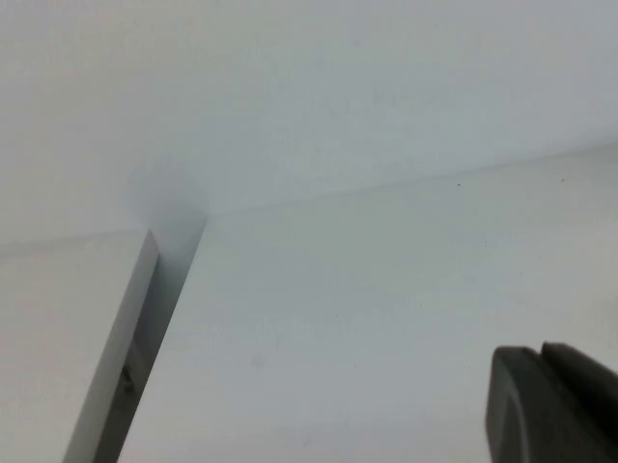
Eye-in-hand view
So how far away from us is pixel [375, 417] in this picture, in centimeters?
about 38.5 centimeters
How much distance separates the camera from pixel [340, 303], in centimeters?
about 49.3 centimeters
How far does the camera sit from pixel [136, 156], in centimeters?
about 62.1 centimeters
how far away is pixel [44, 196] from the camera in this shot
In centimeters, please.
about 64.4 centimeters
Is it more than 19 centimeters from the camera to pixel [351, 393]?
yes
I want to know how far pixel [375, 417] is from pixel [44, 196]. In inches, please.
about 17.7 inches
